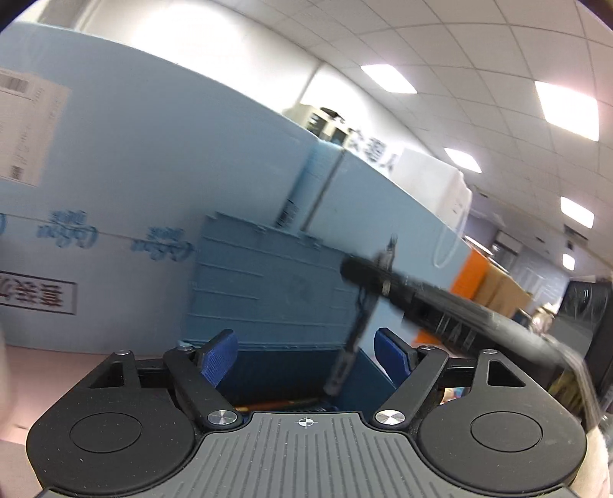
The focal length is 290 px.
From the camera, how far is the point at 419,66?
232.7 cm

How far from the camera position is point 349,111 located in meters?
3.87

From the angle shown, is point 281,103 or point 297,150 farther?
point 281,103

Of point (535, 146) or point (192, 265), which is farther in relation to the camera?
point (535, 146)

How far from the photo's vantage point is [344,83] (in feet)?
11.88

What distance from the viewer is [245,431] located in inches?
2.21

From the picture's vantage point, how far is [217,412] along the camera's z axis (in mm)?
63

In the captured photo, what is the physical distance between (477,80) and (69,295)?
120.88 inches

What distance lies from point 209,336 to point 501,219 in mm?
6309

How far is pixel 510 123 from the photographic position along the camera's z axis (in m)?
2.20

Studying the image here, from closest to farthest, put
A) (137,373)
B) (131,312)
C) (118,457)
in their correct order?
(118,457) < (137,373) < (131,312)

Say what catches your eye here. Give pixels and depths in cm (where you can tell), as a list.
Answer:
- pinkish bench (58, 368)
- open blue-grey crate (268, 282): 23.4 cm

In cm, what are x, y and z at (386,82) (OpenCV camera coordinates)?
(105.0, -241.8, 313.2)

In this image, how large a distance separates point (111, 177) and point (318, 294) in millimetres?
207

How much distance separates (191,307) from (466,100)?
343.0 cm

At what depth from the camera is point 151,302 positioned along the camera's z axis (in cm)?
23.7

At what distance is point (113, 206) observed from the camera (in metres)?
0.18

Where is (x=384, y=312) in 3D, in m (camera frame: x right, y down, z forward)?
(0.124, 0.076, 0.445)
